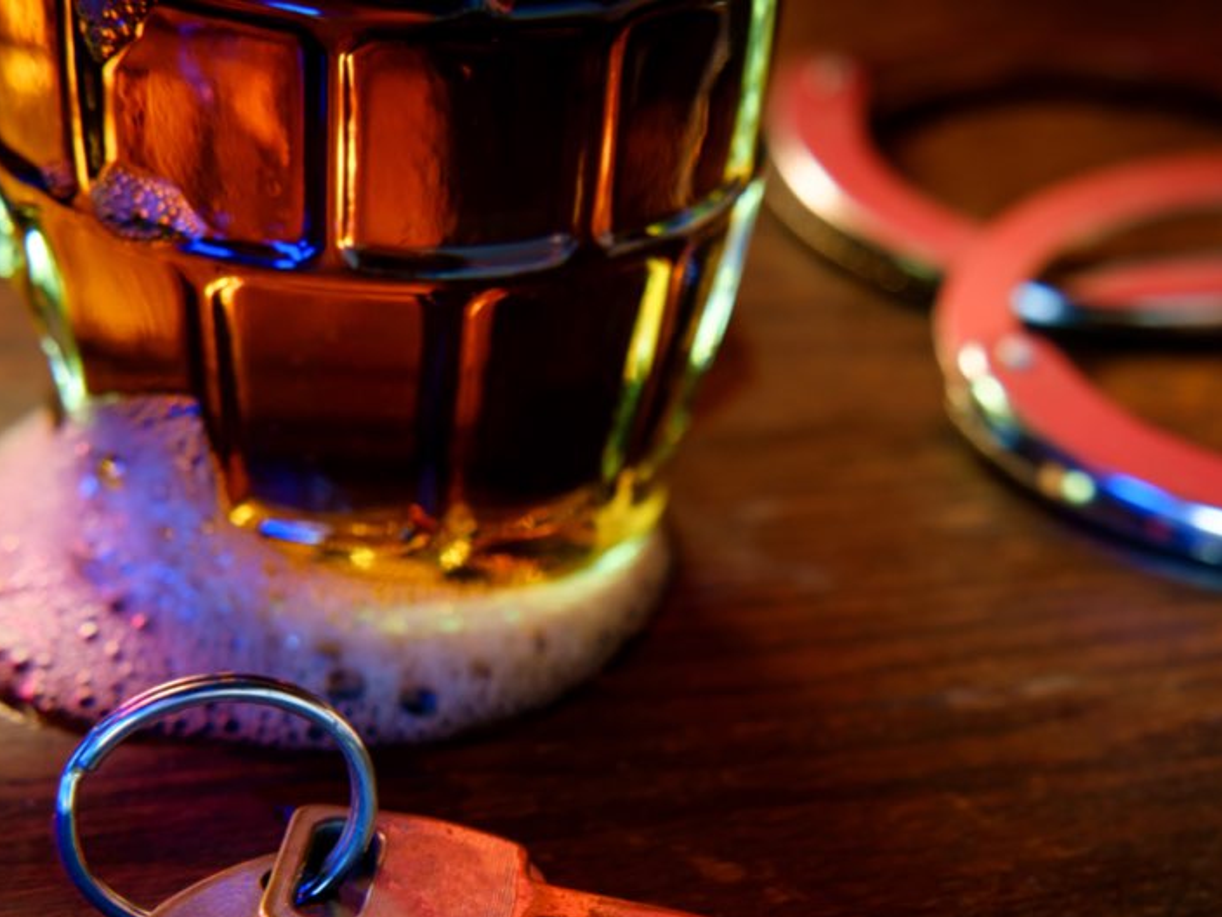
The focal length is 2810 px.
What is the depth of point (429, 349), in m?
0.224
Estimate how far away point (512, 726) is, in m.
0.239
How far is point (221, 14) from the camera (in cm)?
20.4
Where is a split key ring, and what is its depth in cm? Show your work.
Pixel: (210, 697)
Edge pixels: (59, 794), (367, 759)
Span in pixels = √((367 - 59)² + (794 - 759)²) = 310 px
Real span ≈ 2.2 cm
Depth = focal length × real span / span in pixels = 2810 × 2.2 / 310 = 19.9 cm
